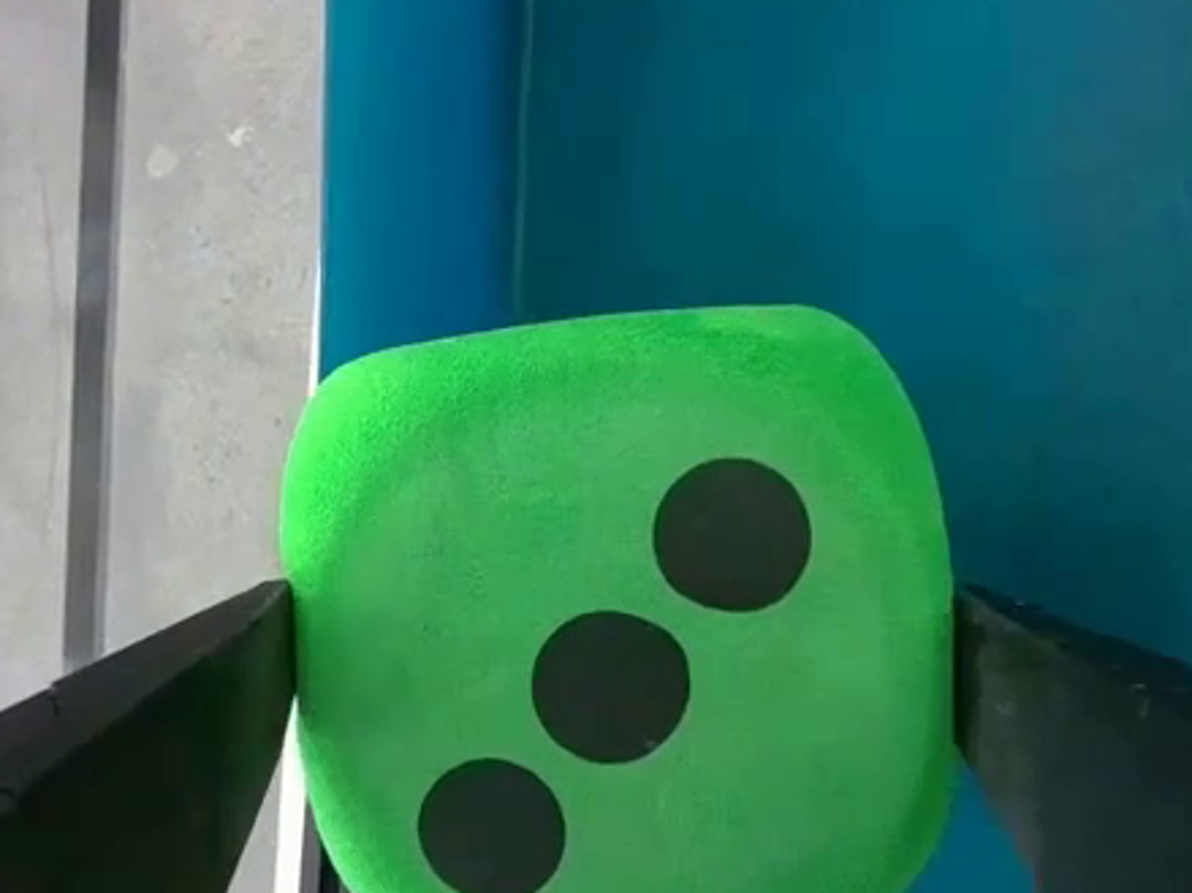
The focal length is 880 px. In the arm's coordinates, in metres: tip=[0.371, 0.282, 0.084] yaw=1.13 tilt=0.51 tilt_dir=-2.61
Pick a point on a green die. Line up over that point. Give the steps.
Green die: pixel (615, 544)
Spot straight below the gripper: (621, 611)
Offset right in the picture ≈ 0.003 m
Offset up in the picture ≈ 0.010 m
Picture right, in the arm's axes = (cos(yaw), sin(yaw)) = (cos(1.13), sin(1.13)) = (0.427, 0.904)
Picture up, in the arm's axes = (-sin(yaw), cos(yaw)) = (-0.904, 0.427)
Move = offset right · picture right + offset up · picture up = 0.003 · (0.427, 0.904) + 0.010 · (-0.904, 0.427) = (-0.008, 0.007) m
Target = tip + move = (0.371, 0.282) + (-0.008, 0.007) = (0.363, 0.289) m
Length of the move = √((-0.008)² + 0.007²) = 0.011 m
Lined up already (within 0.02 m)? 0.011 < 0.02, so yes
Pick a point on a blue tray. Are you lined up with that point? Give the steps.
Blue tray: pixel (1049, 161)
Spot straight below the gripper: (621, 611)
Offset right in the picture ≈ 0.054 m
Offset up in the picture ≈ 0.072 m
Picture right, in the arm's axes = (cos(yaw), sin(yaw)) = (cos(1.13), sin(1.13)) = (0.427, 0.904)
Picture up, in the arm's axes = (-sin(yaw), cos(yaw)) = (-0.904, 0.427)
Move = offset right · picture right + offset up · picture up = 0.054 · (0.427, 0.904) + 0.072 · (-0.904, 0.427) = (-0.042, 0.080) m
Target = tip + move = (0.371, 0.282) + (-0.042, 0.080) = (0.329, 0.362) m
Length of the move = √((-0.042)² + 0.080²) = 0.090 m
Lined up (within 0.02 m)? 0.090 ≥ 0.02, so no
